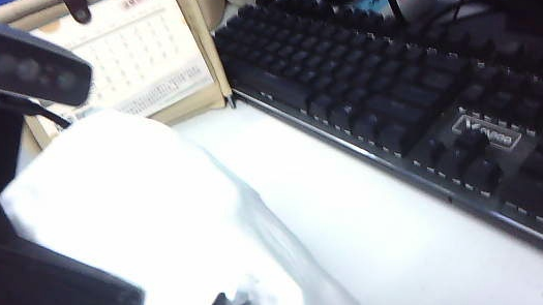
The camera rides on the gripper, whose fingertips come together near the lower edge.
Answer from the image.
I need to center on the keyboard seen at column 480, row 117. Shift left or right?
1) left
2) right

2) right

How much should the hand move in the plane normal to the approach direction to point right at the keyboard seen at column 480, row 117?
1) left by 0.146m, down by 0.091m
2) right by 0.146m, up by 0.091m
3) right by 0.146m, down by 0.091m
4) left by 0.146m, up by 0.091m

3) right by 0.146m, down by 0.091m

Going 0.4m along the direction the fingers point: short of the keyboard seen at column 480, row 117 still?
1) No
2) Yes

1) No

